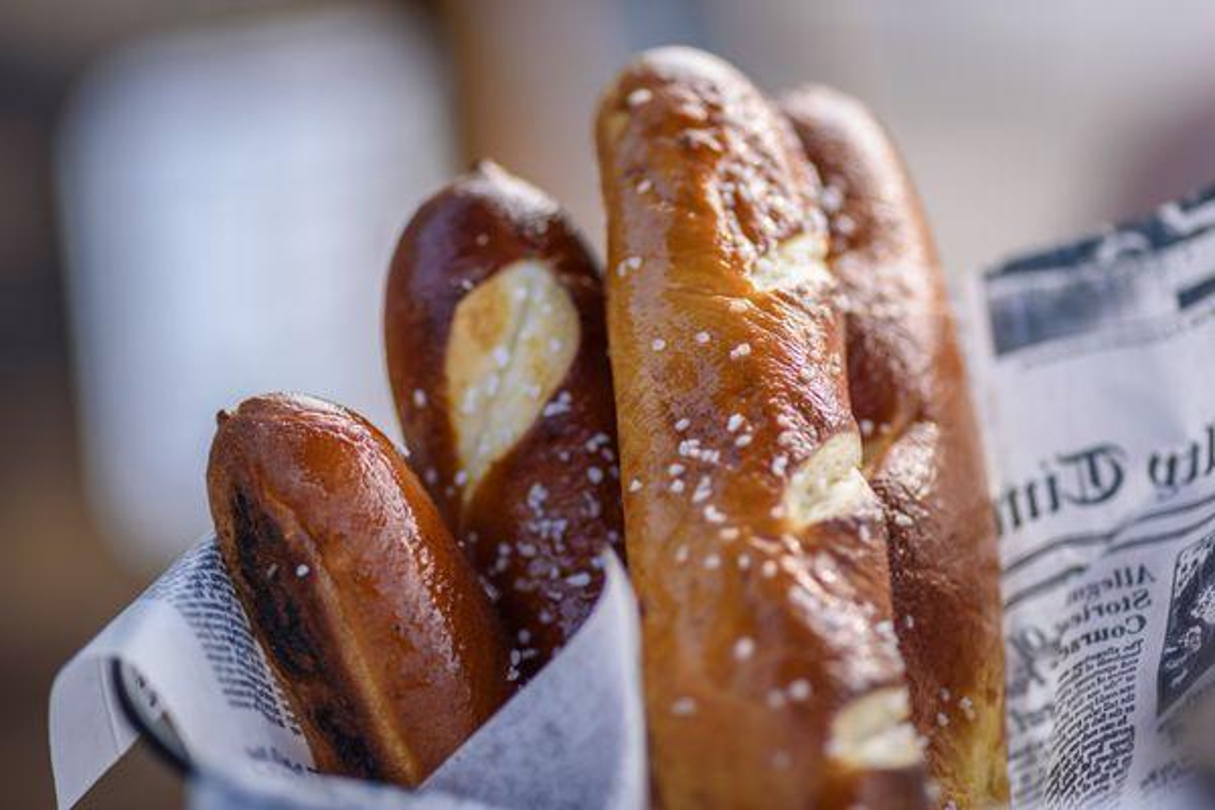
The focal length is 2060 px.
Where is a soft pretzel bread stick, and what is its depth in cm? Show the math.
Position in the image: (511, 395)
Edge pixels: (470, 177), (551, 655)
Span in the image = √((551 − 470)² + (655 − 177)²) = 485 px
True span ≈ 8.5 cm
Distance from the camera = focal length × true span / span in the image = 2060 × 8.5 / 485 = 36.1 cm
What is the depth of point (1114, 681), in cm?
32.0
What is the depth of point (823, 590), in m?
0.286
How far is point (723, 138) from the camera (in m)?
0.356
